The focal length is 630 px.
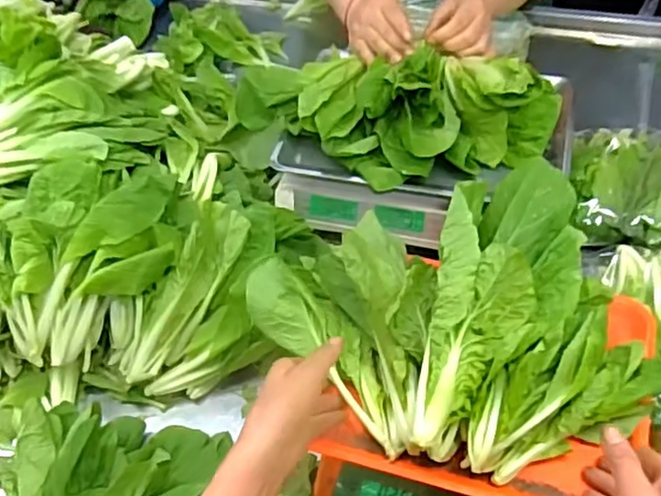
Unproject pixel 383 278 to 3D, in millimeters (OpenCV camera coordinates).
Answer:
(45, 29, 539)

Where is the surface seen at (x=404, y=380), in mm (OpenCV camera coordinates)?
(61, 113, 518)

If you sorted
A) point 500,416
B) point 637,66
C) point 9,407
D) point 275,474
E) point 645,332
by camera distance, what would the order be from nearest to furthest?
point 275,474
point 500,416
point 645,332
point 9,407
point 637,66

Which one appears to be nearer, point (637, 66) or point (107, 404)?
point (107, 404)

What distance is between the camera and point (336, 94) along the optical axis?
77.2 cm

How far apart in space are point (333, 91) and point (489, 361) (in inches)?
15.94

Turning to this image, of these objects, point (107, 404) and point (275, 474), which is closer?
point (275, 474)

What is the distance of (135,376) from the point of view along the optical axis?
671 mm

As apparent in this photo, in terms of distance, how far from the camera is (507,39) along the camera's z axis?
1063 millimetres

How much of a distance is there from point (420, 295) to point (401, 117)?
0.945 feet

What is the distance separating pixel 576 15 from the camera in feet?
3.57

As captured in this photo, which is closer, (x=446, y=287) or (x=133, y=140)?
(x=446, y=287)

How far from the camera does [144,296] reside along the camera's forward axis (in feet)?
2.25

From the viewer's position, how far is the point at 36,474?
1.928 feet

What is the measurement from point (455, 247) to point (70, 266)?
0.38 metres

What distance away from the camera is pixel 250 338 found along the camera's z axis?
68.0 centimetres

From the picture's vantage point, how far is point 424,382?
19.39 inches

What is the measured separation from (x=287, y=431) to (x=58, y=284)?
330 millimetres

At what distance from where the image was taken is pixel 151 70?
876 millimetres

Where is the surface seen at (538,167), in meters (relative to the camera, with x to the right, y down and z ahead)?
(0.171, -0.062, 0.535)

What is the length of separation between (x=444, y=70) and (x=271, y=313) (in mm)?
419

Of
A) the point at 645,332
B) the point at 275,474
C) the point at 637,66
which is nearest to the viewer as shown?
the point at 275,474

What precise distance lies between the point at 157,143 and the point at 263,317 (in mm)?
293
